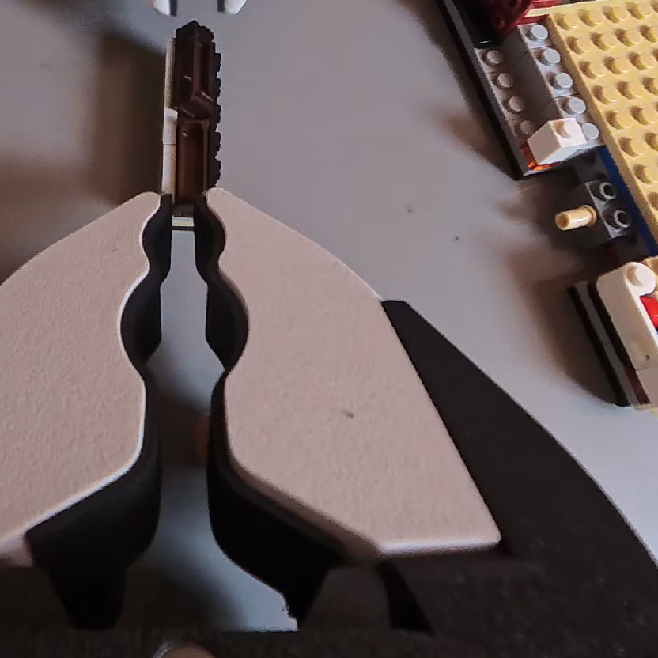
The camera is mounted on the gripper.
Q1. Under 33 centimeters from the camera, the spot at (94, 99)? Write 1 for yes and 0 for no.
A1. 1

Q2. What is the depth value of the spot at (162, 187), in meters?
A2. 0.143 meters

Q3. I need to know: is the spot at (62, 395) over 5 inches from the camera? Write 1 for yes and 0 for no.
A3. 0

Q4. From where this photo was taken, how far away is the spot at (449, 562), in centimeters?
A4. 7.0 centimeters

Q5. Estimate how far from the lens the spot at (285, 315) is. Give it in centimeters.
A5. 9.4 centimeters

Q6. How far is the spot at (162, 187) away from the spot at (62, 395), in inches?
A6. 3.1 inches

